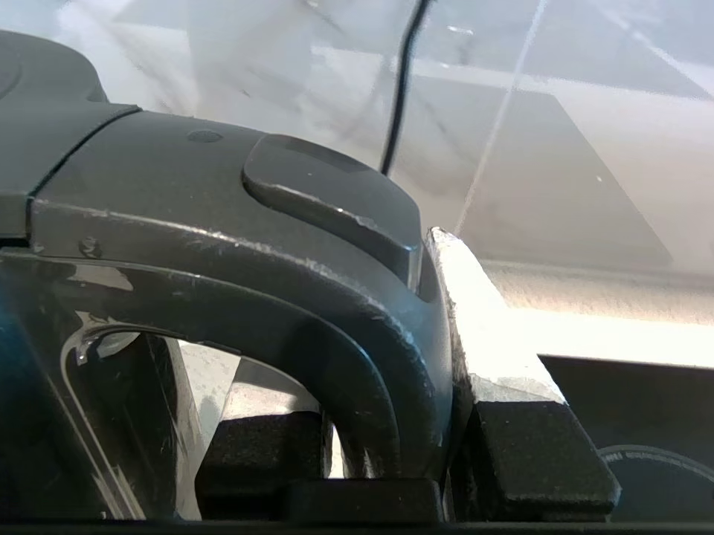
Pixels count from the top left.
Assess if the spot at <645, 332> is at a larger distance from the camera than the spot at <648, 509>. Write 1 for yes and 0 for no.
1
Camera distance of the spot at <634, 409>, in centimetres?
Close to 40.1 cm.
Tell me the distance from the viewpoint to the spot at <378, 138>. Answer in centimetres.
Somewhere near 36.0 cm.
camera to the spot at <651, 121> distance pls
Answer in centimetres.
Close to 36.4 cm.
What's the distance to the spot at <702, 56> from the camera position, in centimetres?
It's 33.3 cm away.
